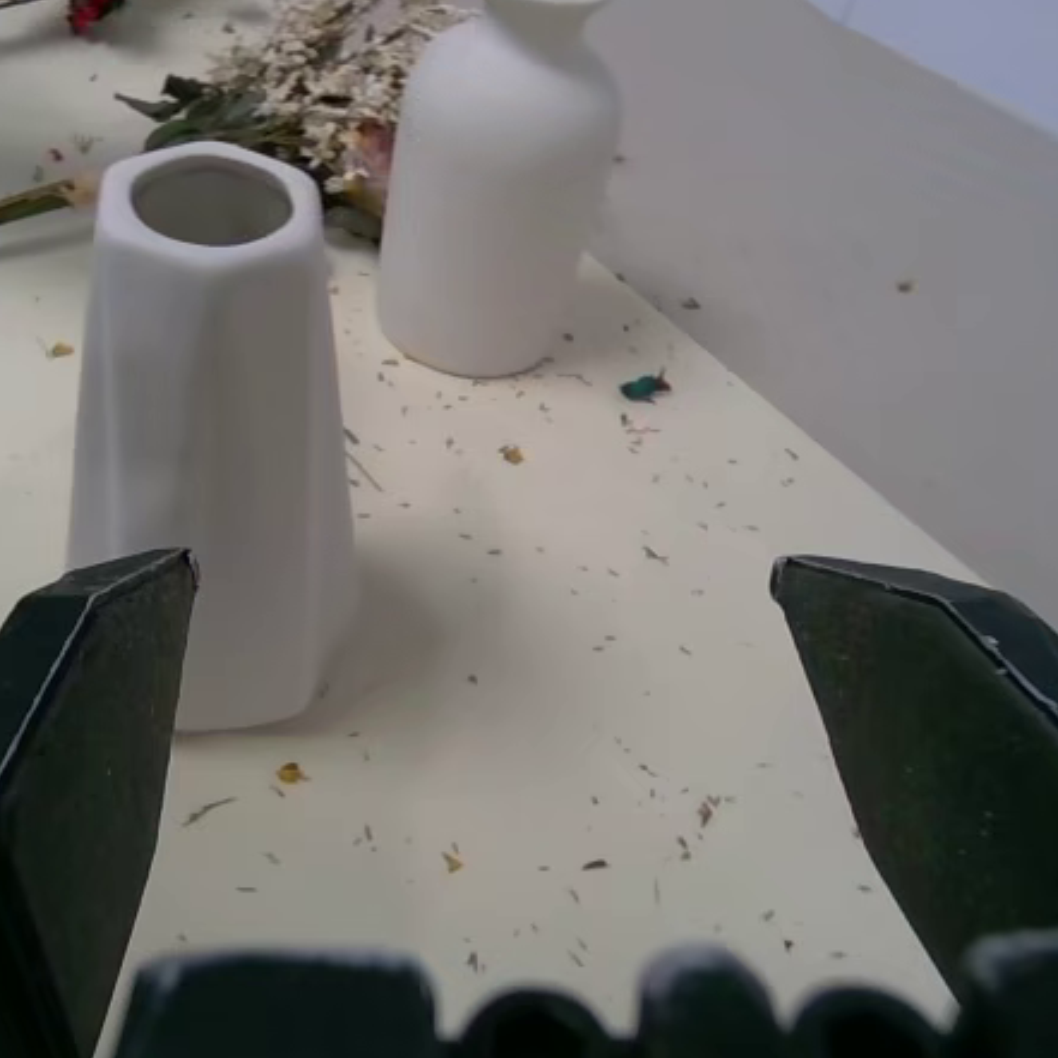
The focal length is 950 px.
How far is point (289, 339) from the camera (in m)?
0.179
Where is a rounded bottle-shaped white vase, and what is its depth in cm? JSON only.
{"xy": [512, 113], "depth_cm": 30.0}
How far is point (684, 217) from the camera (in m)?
0.486
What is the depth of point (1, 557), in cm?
28.5
